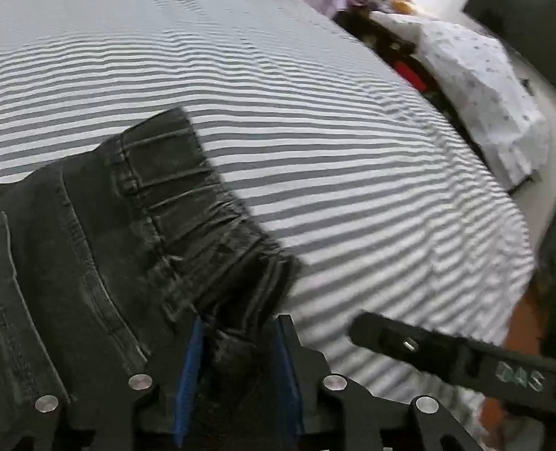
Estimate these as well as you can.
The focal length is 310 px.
**Question:** Could you check if point column 293, row 304 is closer to the camera than 5 in?
**Answer:** No

**Question:** I need to know which is nearer the camera, point column 46, row 403 or point column 387, row 143.
**Answer:** Point column 46, row 403

**Question:** Please compute the straight-line distance between the striped bed sheet at pixel column 285, row 111 and point column 398, row 140. Answer in inches. Write 'null' for anything that's not in the picture.
**Answer:** 8.1 in

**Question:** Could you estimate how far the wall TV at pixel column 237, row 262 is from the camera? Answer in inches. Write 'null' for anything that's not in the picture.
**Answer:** null

